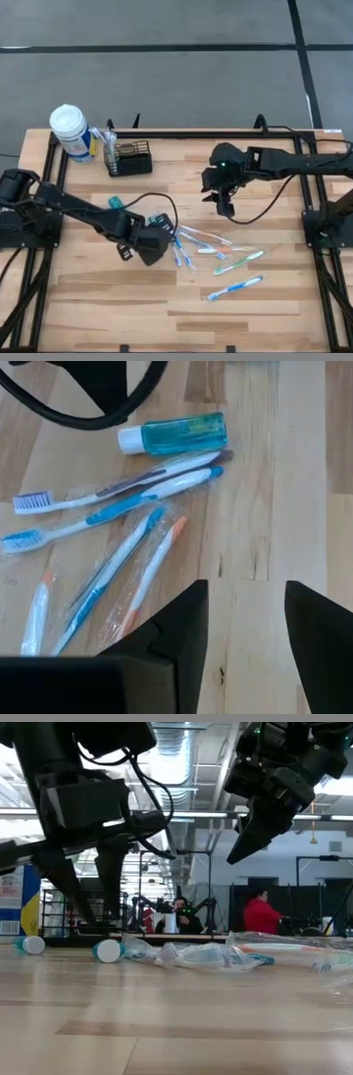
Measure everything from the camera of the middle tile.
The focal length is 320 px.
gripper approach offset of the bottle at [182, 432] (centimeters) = 19
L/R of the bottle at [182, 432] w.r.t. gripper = left
